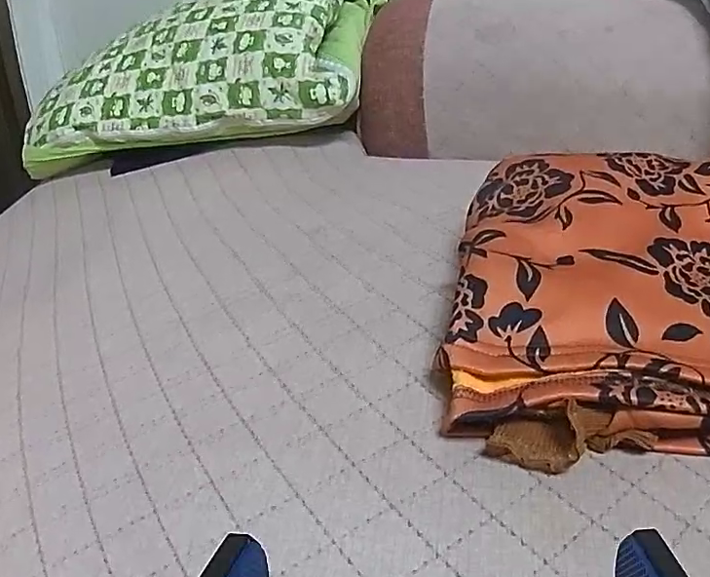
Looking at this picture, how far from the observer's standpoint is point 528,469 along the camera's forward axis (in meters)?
0.278

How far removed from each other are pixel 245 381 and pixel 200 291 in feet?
0.465

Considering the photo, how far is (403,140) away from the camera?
0.775 m

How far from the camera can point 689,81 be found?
2.059ft

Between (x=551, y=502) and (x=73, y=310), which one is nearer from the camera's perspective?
(x=551, y=502)

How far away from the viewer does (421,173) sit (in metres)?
0.671

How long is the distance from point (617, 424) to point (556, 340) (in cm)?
5.8

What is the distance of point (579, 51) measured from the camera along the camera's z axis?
0.679 metres

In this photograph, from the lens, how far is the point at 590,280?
12.91 inches

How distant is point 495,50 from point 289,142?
0.300 meters

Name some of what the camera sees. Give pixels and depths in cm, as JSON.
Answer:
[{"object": "green checked folded cloth", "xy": [209, 63], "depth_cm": 75.4}, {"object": "pink quilted sofa seat", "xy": [141, 351], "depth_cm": 42.6}]

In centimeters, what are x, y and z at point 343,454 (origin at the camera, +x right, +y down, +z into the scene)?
(-0.7, 8.6, 30.6)

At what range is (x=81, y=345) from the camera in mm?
448

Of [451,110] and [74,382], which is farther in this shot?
[451,110]

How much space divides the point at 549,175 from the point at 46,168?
756 mm

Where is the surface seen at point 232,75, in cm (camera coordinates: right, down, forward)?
(-16.4, -28.0, 74.3)

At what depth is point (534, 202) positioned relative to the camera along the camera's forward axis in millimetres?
398
